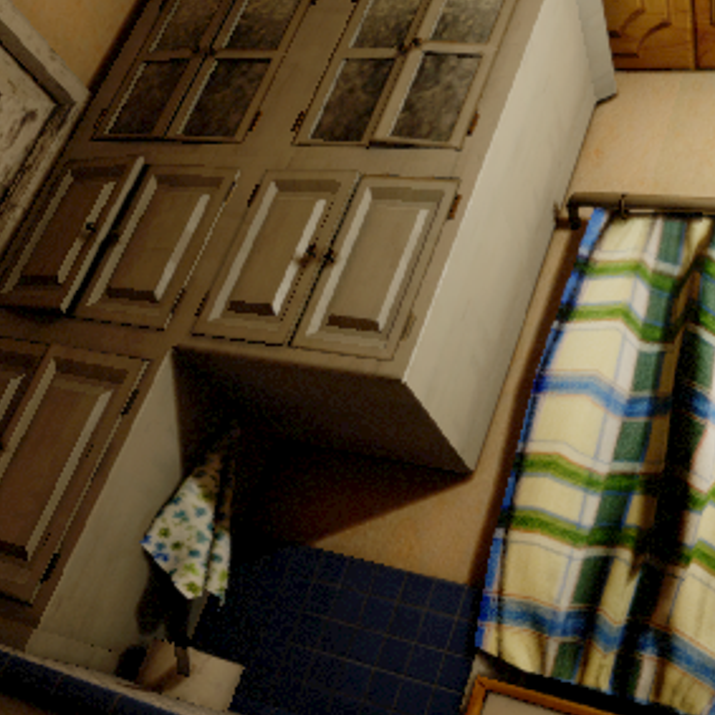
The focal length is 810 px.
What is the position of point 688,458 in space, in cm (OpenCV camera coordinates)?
(74, 23, 170)

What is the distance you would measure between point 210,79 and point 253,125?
28cm

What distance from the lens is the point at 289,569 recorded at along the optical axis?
210 centimetres

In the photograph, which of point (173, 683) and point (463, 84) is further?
point (463, 84)

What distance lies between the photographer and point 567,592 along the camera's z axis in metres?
1.75

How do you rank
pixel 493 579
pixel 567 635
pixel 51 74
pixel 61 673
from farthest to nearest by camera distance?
pixel 51 74
pixel 493 579
pixel 567 635
pixel 61 673

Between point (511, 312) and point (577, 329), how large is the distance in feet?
0.59

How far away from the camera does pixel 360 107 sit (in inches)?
85.5

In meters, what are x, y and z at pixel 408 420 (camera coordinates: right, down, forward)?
(0.13, 0.15, 1.85)

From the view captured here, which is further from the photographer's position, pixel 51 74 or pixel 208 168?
pixel 51 74

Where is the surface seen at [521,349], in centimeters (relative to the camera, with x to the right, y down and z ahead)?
(46, -1, 219)

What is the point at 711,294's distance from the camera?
193cm

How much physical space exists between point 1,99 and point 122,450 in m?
1.13

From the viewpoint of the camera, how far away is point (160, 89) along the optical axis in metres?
2.54

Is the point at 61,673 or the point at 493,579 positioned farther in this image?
the point at 493,579

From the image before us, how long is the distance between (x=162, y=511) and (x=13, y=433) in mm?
380

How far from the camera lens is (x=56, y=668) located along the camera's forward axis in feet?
4.95

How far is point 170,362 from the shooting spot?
200 centimetres

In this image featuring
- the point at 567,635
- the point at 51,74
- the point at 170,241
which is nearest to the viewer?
the point at 567,635

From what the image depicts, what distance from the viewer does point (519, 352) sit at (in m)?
2.19

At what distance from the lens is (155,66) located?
2612 millimetres

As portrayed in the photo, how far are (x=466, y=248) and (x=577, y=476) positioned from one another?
1.93 ft

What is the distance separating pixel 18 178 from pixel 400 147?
1.14m
